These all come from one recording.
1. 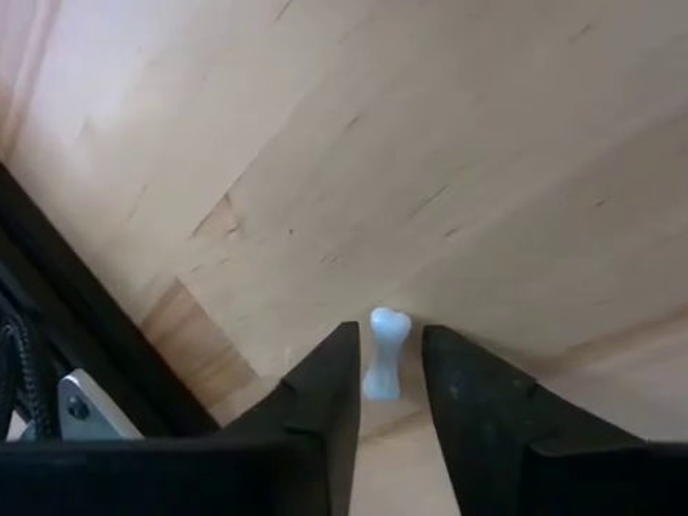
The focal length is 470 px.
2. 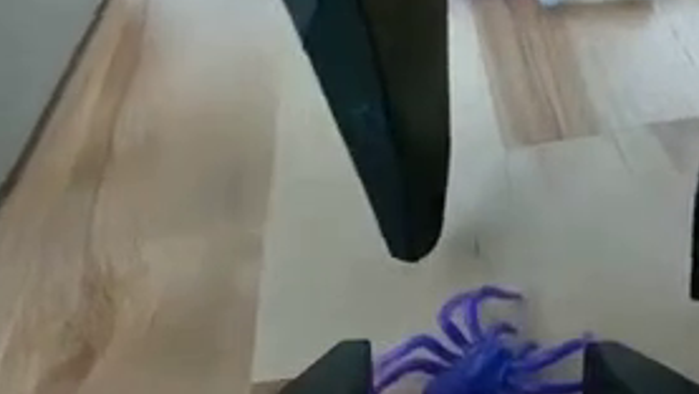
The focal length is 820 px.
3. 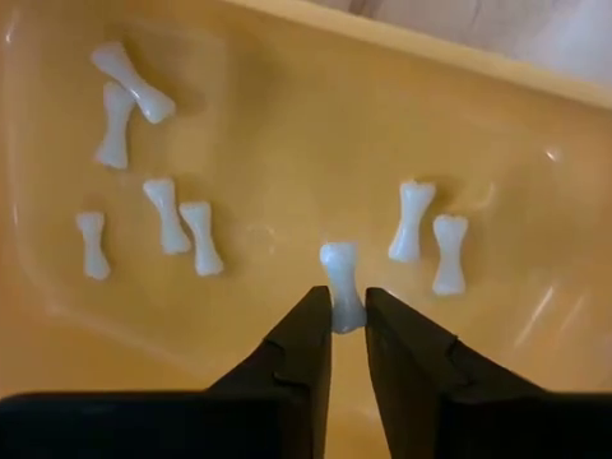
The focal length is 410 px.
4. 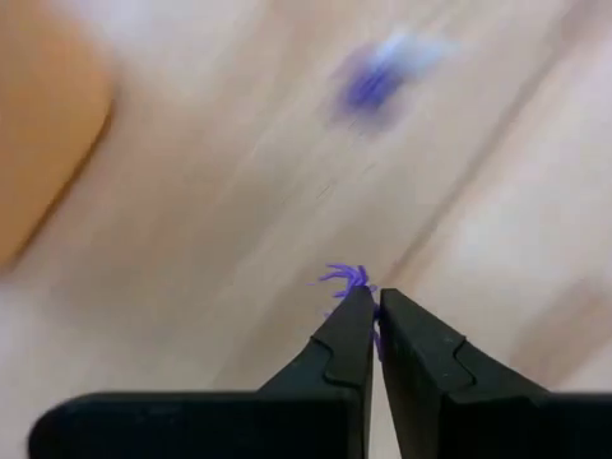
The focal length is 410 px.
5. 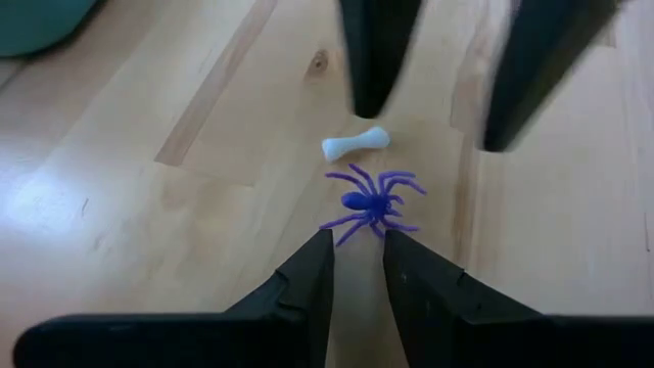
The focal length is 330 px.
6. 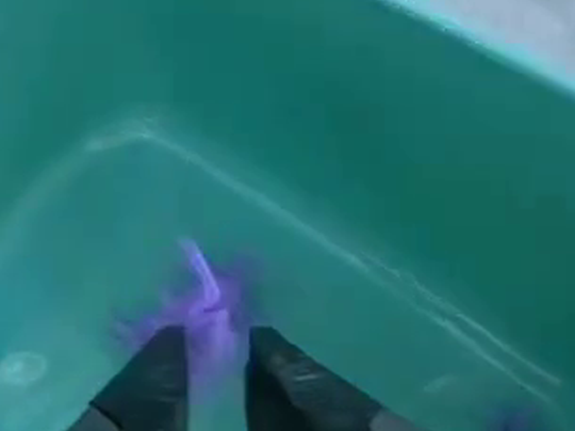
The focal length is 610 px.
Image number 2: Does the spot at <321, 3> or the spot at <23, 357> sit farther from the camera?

The spot at <23, 357>

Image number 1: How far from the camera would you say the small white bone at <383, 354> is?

About 11.3cm

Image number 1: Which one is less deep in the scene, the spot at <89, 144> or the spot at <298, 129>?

The spot at <298, 129>

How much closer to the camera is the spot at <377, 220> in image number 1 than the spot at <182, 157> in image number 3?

2.3cm

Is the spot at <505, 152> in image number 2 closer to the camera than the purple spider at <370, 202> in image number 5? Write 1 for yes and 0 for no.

0

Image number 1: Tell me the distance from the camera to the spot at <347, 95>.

About 9.4cm

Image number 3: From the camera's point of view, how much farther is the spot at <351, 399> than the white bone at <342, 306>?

About 5.0cm

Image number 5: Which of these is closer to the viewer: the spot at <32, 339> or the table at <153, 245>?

The spot at <32, 339>

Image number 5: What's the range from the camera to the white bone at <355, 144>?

About 12.3cm

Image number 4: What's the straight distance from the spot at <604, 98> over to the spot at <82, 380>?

About 24.9cm

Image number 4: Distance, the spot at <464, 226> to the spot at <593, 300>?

About 6.0cm

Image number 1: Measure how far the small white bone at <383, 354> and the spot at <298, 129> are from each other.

About 5.6cm

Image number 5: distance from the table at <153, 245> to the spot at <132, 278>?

About 1.2cm

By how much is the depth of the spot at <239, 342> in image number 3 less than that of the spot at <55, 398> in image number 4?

3.5cm

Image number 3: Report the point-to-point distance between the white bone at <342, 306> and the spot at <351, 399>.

About 6.7cm

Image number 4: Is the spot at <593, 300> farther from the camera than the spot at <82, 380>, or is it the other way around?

The spot at <82, 380>

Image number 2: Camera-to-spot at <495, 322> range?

About 12.1cm

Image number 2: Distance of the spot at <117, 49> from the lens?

About 20.7cm

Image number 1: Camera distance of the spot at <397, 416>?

About 12.2cm

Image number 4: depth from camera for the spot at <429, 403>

About 6.4cm

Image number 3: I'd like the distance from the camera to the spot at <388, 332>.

About 8.2cm

